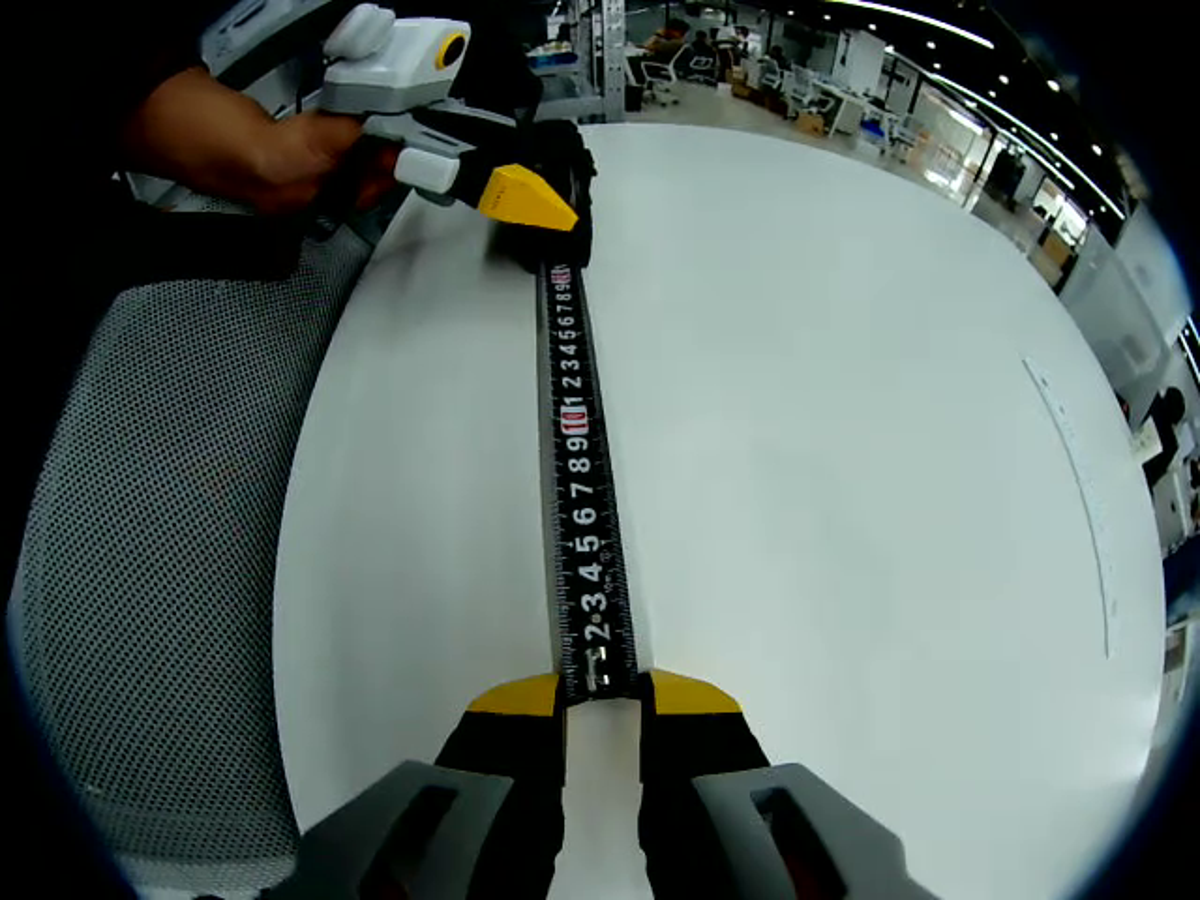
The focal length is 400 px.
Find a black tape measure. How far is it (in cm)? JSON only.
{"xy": [597, 664], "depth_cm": 10.7}
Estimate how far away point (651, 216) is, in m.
0.24
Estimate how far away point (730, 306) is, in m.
0.20
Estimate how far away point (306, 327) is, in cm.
20.9
